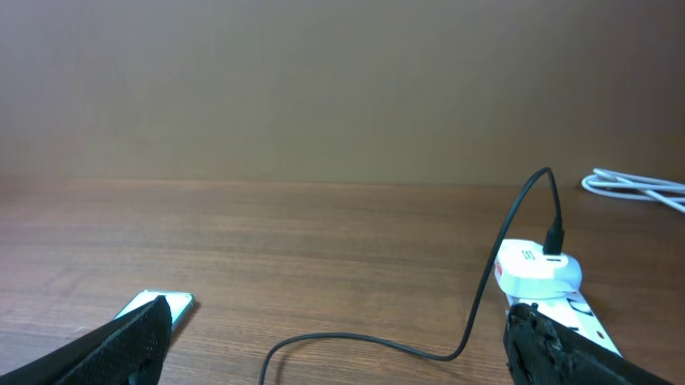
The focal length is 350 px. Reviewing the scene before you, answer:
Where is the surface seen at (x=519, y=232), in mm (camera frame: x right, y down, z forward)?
(247, 56, 474)

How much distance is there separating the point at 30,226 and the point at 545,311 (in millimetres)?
723

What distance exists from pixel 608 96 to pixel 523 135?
128mm

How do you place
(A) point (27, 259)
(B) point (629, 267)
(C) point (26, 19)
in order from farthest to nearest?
1. (C) point (26, 19)
2. (A) point (27, 259)
3. (B) point (629, 267)

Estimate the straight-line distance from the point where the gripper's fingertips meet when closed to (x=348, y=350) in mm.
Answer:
242

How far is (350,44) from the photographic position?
1.802 ft

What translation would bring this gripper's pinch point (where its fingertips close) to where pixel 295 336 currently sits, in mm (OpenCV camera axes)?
(-41, 103, 234)

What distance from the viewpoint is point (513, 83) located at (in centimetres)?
54.1

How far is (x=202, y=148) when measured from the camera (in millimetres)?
667

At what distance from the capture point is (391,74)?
1.840ft

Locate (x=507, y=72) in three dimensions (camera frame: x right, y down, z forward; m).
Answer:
(0.262, -0.185, 0.535)

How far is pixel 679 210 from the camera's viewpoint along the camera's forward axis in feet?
1.669

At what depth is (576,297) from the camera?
323 mm

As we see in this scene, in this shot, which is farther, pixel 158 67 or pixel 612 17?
pixel 158 67

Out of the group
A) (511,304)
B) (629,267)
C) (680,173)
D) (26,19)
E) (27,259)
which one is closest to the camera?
(511,304)

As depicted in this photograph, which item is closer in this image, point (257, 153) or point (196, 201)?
point (196, 201)

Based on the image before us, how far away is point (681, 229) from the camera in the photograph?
465 mm

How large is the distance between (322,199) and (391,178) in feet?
0.451

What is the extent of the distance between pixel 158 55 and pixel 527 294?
65.4 centimetres

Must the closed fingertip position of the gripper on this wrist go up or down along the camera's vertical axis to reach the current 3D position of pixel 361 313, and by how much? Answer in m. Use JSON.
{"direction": "down", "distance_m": 0.089}

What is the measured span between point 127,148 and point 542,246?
28.74 inches

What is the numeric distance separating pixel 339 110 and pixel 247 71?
17.0 cm

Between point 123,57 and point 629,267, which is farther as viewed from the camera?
point 123,57

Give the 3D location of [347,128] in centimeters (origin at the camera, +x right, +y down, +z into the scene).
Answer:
(1.4, -11.0, 61.1)

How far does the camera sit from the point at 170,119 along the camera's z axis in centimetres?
65.1

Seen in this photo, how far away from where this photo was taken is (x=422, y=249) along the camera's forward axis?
449 millimetres

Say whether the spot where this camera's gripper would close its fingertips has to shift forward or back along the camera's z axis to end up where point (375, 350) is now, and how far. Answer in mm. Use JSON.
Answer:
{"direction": "forward", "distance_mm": 215}
